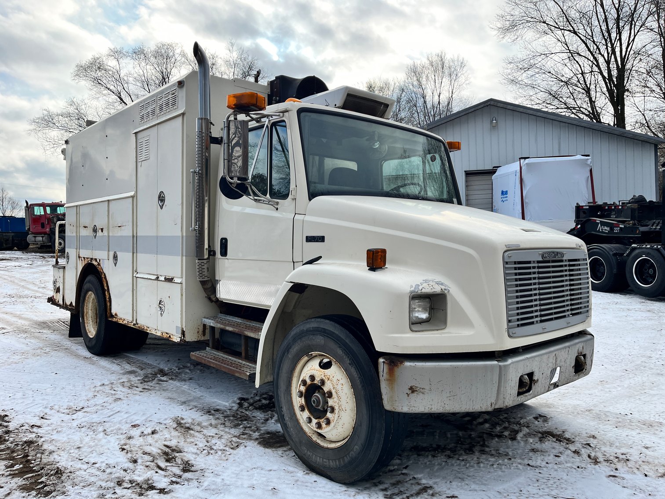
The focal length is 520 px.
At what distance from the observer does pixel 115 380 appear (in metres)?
5.64

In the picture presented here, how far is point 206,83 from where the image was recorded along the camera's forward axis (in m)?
4.81

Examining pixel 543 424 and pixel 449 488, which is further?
pixel 543 424

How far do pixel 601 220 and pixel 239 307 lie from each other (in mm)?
11127

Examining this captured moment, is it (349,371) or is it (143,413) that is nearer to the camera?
(349,371)

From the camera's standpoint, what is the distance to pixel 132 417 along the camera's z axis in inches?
177

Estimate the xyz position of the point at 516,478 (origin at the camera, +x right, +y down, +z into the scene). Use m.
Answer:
(1.22, 1.52, 3.42)

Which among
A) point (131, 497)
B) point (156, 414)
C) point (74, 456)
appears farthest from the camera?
point (156, 414)

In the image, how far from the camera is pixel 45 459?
3684 mm

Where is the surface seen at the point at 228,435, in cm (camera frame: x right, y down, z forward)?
(-83, 148, 411)

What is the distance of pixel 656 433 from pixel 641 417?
373 millimetres

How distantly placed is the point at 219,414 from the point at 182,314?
3.40 ft

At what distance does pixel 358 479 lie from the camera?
3223mm

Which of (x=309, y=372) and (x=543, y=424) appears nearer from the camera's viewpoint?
(x=309, y=372)

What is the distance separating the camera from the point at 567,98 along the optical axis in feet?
86.3

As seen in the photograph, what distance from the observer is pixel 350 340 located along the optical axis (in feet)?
10.6

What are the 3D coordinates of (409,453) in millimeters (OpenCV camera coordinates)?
(568, 1498, 3793)

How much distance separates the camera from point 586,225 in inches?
523

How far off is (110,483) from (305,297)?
5.83 ft

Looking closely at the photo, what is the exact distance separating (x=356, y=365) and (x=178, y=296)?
2522 millimetres

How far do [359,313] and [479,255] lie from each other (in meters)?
0.99

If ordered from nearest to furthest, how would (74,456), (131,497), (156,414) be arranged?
(131,497), (74,456), (156,414)

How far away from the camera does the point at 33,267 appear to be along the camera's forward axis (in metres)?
20.1
